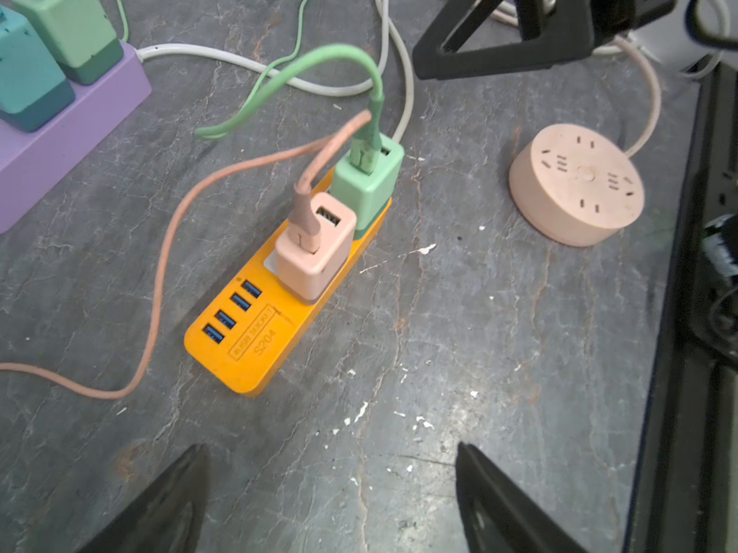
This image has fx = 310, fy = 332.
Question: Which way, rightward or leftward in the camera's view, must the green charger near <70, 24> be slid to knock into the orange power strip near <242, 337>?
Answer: rightward

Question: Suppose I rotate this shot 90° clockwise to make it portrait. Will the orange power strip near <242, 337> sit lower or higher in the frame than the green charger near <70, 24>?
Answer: lower

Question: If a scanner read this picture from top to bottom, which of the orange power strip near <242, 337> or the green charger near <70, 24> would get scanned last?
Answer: the orange power strip

